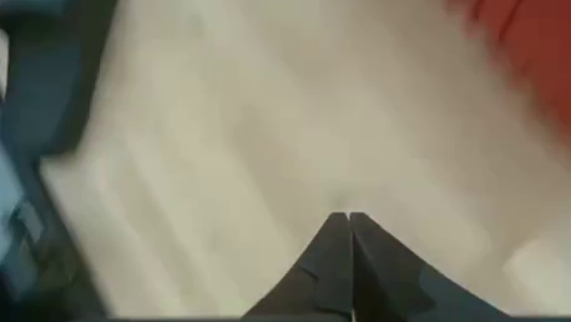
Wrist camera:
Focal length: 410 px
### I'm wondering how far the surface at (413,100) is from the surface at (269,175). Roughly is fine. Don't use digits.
One hundred fifty-five millimetres.

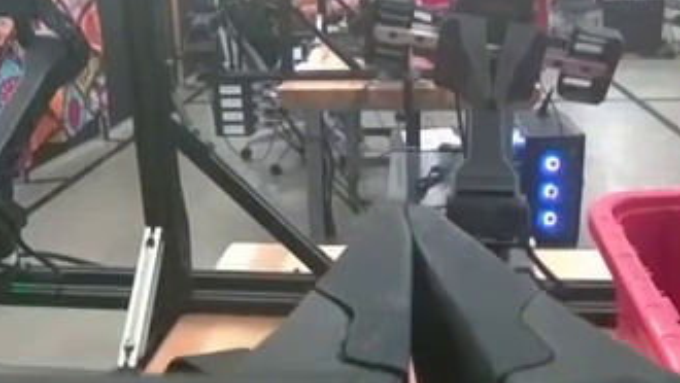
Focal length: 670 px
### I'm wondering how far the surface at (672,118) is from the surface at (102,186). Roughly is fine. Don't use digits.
Three thousand six hundred forty-two millimetres.

